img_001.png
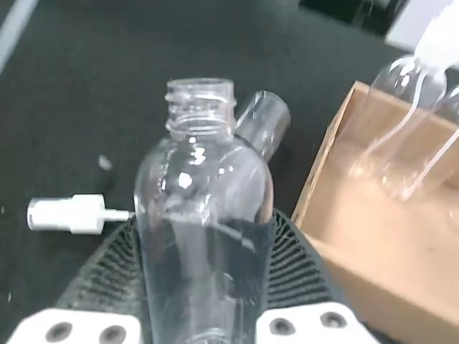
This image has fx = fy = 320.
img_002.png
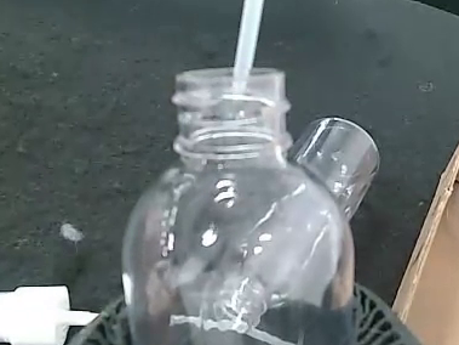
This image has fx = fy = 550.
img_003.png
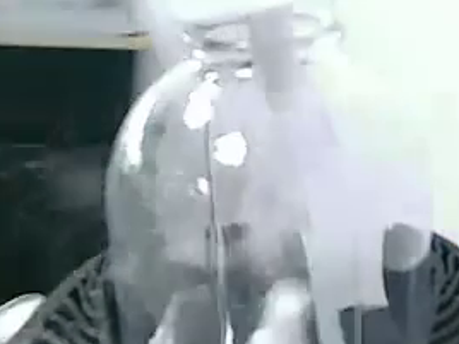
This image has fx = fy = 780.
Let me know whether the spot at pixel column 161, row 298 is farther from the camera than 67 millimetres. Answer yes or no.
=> Yes
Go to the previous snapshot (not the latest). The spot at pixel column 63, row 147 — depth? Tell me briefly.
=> It's 303 millimetres away.
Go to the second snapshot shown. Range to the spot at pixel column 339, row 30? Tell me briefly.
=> Close to 422 millimetres.
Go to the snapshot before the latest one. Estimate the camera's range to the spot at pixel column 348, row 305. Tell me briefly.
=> I'd say 130 millimetres.
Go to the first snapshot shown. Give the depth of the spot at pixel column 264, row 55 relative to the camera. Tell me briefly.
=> I'd estimate 305 millimetres.
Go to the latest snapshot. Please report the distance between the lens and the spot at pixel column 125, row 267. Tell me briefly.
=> The spot at pixel column 125, row 267 sits about 112 millimetres away.
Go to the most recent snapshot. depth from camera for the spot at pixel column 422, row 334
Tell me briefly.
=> I'd say 100 millimetres.
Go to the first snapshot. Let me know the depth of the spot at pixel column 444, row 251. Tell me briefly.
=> Around 224 millimetres.
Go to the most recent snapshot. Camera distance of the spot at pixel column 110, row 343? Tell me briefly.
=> Estimated at 105 millimetres.
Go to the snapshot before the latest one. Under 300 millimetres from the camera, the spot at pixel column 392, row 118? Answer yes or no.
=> No
